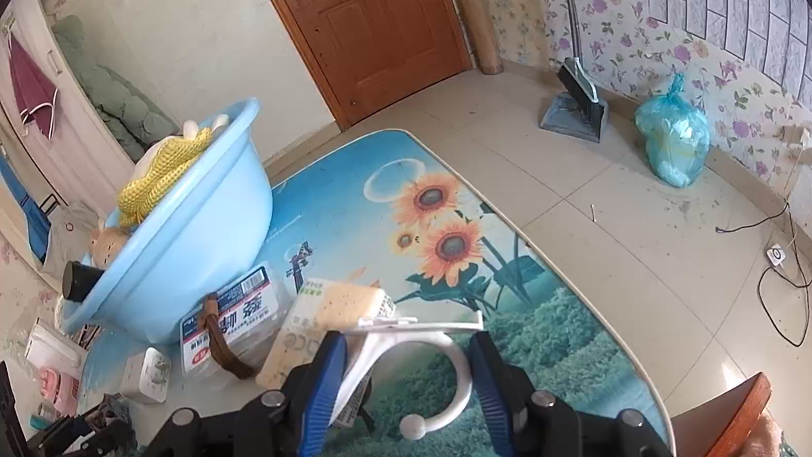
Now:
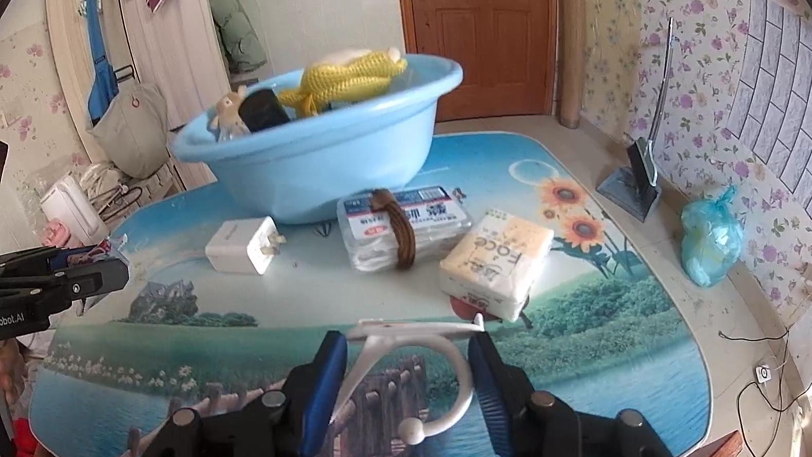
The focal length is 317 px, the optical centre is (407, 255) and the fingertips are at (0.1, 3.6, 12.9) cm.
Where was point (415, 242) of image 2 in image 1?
[236, 356]
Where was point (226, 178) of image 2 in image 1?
[109, 324]
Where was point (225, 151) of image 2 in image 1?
[84, 315]
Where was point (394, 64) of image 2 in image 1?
[191, 142]
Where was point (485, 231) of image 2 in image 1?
[296, 322]
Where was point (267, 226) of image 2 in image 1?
[151, 356]
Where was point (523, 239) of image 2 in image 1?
[337, 320]
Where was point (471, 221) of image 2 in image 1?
[286, 307]
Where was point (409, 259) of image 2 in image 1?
[243, 371]
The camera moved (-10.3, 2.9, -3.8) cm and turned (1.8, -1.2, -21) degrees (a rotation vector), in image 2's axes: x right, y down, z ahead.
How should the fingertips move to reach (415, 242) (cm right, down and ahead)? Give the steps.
Same point in image 1: (236, 356)
Lens distortion: too large to triangulate
Estimated depth ≈ 17.8 cm
Right of the camera = (x − centre x) × depth / focal length = (415 − 407) × 17.8 / 317 = 0.4 cm
Down from the camera = (y − centre y) × depth / focal length = (242 − 255) × 17.8 / 317 = -0.7 cm
Offset = (right, down, depth) − fingertips = (0.4, -0.7, 17.8) − (0.1, 3.6, 12.9) = (0.3, -4.3, 4.9) cm
Is that point where the fingertips would close? no
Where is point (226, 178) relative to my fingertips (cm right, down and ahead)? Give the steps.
Same point in image 1: (109, 324)
Lens distortion: too large to triangulate
Estimated depth ≈ 19.1 cm
Right of the camera ≈ -12.7 cm
Down from the camera ≈ -5.4 cm
Offset = (right, down, depth) − fingertips = (-12.7, -5.4, 19.1) − (0.1, 3.6, 12.9) = (-12.8, -9.0, 6.2) cm
Is that point where the fingertips would close? no
